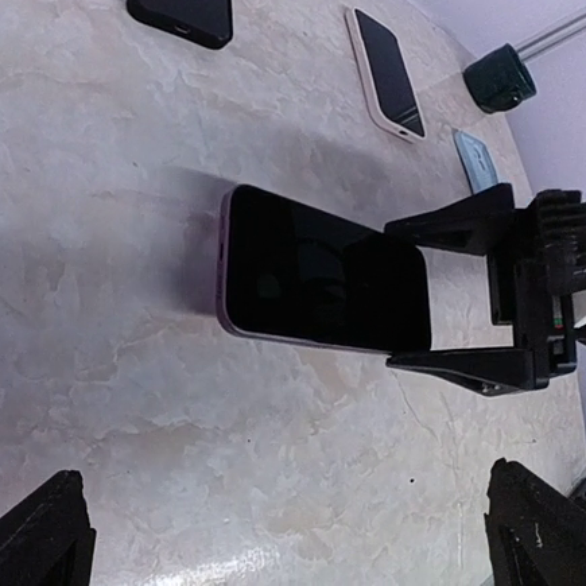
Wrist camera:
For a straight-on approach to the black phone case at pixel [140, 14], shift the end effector 8.5 cm to the left and 11.1 cm up.
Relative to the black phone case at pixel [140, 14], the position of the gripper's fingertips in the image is lower.
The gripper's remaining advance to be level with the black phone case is 23.0 cm.
